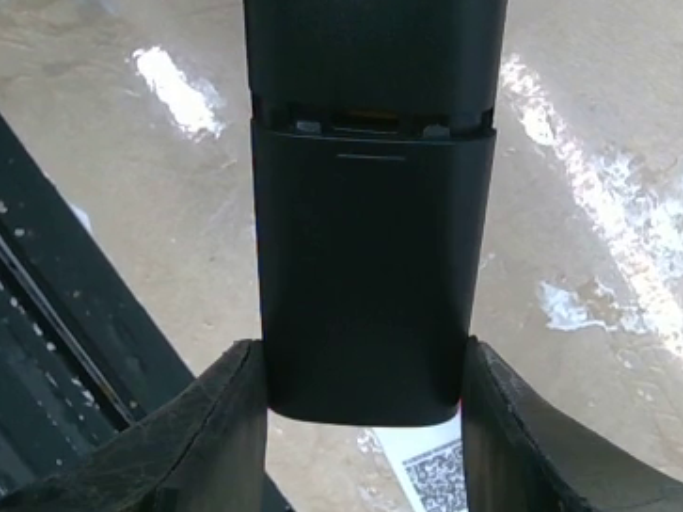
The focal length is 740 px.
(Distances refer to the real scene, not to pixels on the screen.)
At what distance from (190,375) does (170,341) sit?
17mm

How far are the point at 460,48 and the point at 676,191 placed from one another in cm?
20.2

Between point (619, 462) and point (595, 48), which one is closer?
point (619, 462)

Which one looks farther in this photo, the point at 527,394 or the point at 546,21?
the point at 546,21

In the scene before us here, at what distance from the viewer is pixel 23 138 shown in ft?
0.972

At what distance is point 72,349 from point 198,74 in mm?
125

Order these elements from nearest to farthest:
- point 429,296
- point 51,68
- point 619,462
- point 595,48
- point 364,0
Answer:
point 619,462 < point 364,0 < point 429,296 < point 595,48 < point 51,68

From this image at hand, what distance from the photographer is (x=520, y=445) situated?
0.294ft

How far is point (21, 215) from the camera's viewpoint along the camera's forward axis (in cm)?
30.7

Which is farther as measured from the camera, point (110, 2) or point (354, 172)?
point (110, 2)

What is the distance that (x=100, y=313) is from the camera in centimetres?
30.8

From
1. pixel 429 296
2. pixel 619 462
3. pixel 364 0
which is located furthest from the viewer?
pixel 429 296

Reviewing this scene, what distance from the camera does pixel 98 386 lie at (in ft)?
1.030

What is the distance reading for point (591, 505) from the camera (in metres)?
0.066

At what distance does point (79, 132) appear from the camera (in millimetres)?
294

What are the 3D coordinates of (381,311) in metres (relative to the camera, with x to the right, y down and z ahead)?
(0.007, 0.010, 0.131)

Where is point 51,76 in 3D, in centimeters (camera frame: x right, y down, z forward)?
(-11.2, -6.9, 29.1)

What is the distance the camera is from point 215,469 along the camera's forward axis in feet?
0.290

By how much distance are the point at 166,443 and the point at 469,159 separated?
6.2 cm

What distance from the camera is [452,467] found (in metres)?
0.280

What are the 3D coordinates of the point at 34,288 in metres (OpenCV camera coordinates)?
(-0.127, 0.014, 0.310)

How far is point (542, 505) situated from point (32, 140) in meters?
0.273
